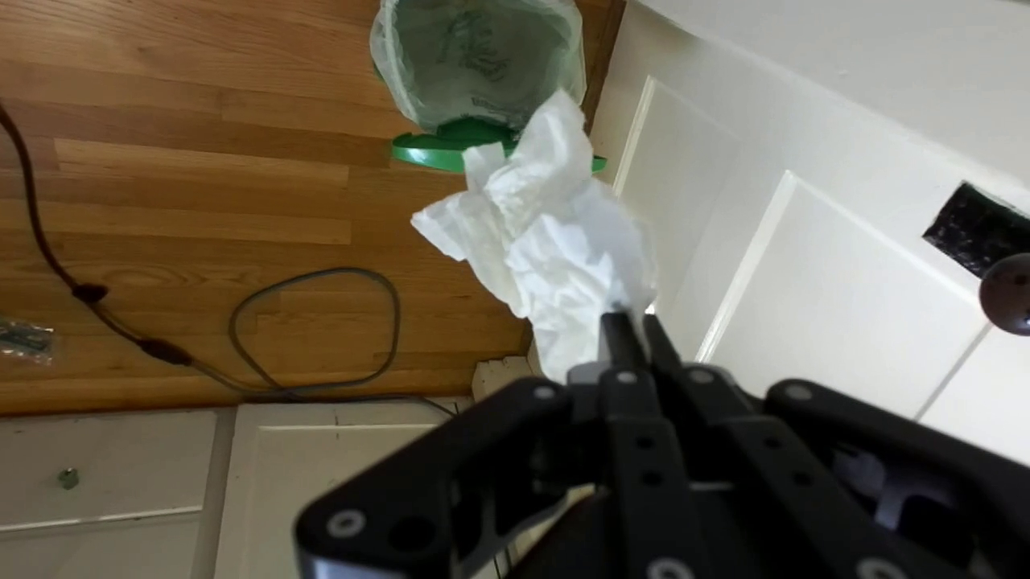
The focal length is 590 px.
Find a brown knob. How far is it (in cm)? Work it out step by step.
Pixel: (1009, 294)
Opposite edges: (1004, 258), (1004, 330)
Span in the image = 330 - 258 = 72 px
True span ≈ 5.1 cm
Distance from the camera = focal length × true span / span in the image = 590 × 5.1 / 72 = 41.8 cm
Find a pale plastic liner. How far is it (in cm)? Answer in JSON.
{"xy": [500, 51], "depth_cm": 98.1}
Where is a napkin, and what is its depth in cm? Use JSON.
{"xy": [556, 233], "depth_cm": 17.5}
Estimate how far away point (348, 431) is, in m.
1.343
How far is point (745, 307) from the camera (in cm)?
77.1
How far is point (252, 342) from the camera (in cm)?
125.1
